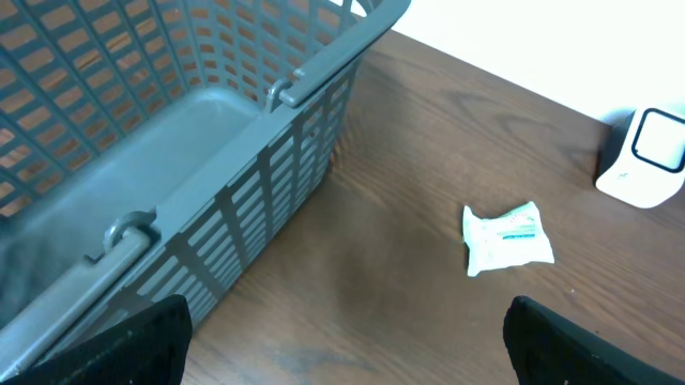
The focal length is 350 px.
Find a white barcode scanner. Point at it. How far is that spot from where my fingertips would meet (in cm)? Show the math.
Where the fingertips would meet: at (342, 315), depth ~ 9.5 cm
White barcode scanner: at (640, 178), depth ~ 47.4 cm
Forward = object depth - fingertip depth = 47.4 - 9.5 = 37.9 cm
Right of the fingertips ~ 40.7 cm
Down from the fingertips ~ -5.4 cm
Straight-line distance = sqrt(forward**2 + right**2 + down**2) = sqrt(37.9**2 + 40.7**2 + (-5.4)**2) = 55.9 cm
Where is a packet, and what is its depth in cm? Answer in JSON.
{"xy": [507, 241], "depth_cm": 43.3}
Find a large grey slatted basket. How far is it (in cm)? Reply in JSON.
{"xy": [174, 97], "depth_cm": 48.0}
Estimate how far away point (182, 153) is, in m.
0.455
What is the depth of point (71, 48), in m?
0.336
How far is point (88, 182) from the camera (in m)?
0.416
